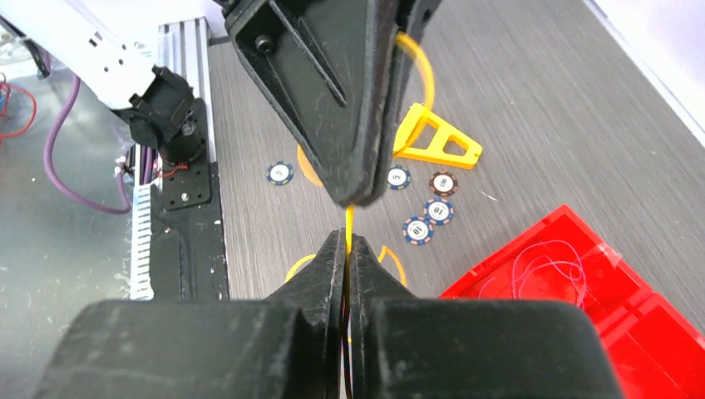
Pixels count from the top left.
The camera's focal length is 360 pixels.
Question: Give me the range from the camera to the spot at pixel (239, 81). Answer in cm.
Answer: Approximately 62.5 centimetres

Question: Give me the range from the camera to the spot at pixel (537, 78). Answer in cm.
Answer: Approximately 59.2 centimetres

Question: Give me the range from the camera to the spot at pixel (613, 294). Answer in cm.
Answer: Approximately 39.7 centimetres

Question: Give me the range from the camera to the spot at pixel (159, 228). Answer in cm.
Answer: Approximately 50.9 centimetres

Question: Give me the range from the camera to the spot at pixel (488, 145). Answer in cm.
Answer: Approximately 54.1 centimetres

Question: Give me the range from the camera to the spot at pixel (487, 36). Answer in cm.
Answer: Approximately 63.9 centimetres

